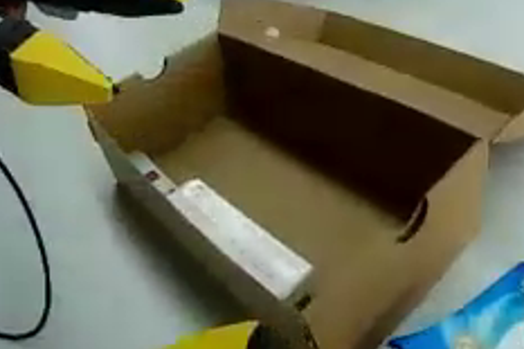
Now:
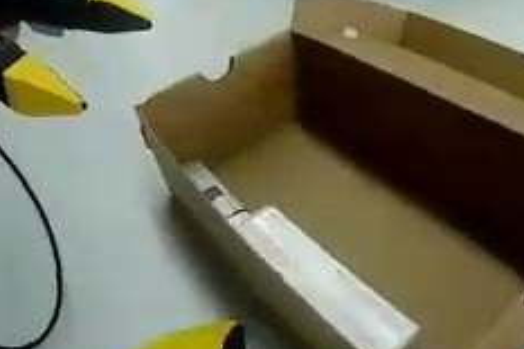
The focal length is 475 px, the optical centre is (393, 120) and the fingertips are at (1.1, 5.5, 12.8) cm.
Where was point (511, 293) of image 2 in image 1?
[388, 234]
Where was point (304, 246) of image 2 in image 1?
[226, 211]
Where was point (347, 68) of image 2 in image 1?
[268, 63]
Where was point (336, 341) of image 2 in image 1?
[245, 279]
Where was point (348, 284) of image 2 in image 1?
[259, 238]
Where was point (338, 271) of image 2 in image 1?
[252, 228]
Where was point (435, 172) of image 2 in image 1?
[342, 148]
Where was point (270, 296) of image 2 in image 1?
[199, 256]
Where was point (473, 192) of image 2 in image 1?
[373, 162]
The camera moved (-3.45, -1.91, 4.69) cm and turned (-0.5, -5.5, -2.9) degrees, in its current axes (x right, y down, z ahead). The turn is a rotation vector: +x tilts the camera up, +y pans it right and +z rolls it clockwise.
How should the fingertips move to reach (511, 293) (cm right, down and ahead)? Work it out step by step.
Same point in image 1: (388, 234)
Lens distortion: too large to triangulate
Depth by eye ~ 27.3 cm
Right of the camera ~ 7.3 cm
Down from the camera ~ 10.7 cm
Offset = (right, down, depth) - fingertips = (7.3, 10.7, 27.3) - (1.1, 5.5, 12.8) = (6.2, 5.2, 14.5) cm
Between the fingers? no
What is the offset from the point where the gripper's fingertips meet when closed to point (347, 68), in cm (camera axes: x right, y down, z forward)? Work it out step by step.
Same point in image 1: (268, 63)
Lens distortion: too large to triangulate
Depth by eye ~ 36.3 cm
Right of the camera = (x - centre x) * depth / focal length = (347 - 393) * 36.3 / 475 = -3.5 cm
Down from the camera = (y - centre y) * depth / focal length = (68 - 120) * 36.3 / 475 = -4.0 cm
Offset = (right, down, depth) - fingertips = (-3.5, -4.0, 36.3) - (1.1, 5.5, 12.8) = (-4.6, -9.5, 23.5) cm
Between the fingers? no
